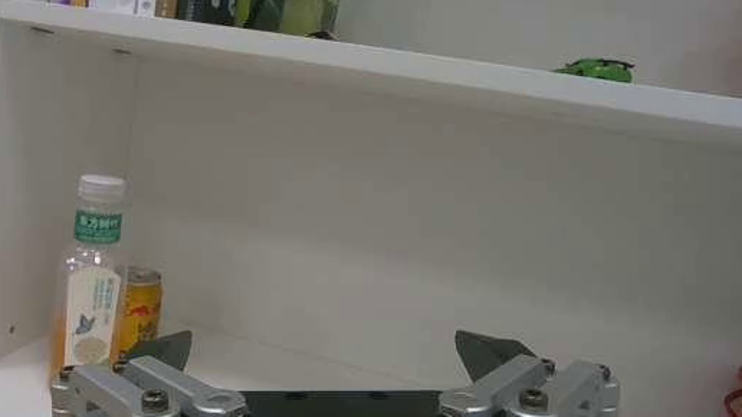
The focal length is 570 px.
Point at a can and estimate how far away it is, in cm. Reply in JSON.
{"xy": [138, 325], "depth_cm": 59.1}
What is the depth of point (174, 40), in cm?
44.3
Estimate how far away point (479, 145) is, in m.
0.62
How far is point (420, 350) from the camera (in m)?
0.67
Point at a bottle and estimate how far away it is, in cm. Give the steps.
Position in the image: (89, 289)
Edge pixels: (59, 274), (123, 281)
Apparent span = sqrt((123 - 59)^2 + (281 - 274)^2) = 64 px
Real span ≈ 5.5 cm
Distance from the camera = focal length * real span / apparent span = 570 * 5.5 / 64 = 49.0 cm
